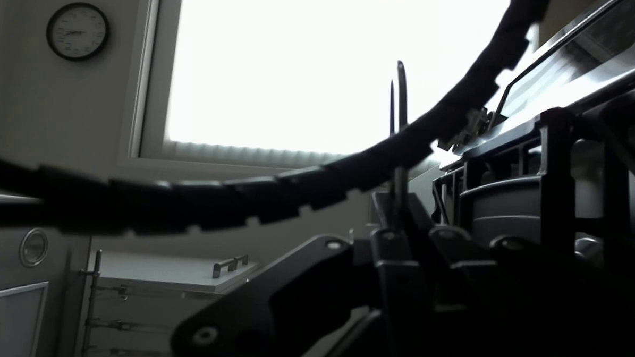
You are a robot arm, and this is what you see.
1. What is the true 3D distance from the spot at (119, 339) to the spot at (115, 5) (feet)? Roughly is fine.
5
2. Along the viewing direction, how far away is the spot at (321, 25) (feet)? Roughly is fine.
6
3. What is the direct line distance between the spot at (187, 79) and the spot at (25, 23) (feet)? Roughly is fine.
2
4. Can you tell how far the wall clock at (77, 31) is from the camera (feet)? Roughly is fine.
5
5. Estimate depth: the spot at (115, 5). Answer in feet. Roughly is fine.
6
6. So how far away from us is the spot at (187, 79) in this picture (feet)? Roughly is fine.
6
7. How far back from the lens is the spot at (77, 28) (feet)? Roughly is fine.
5
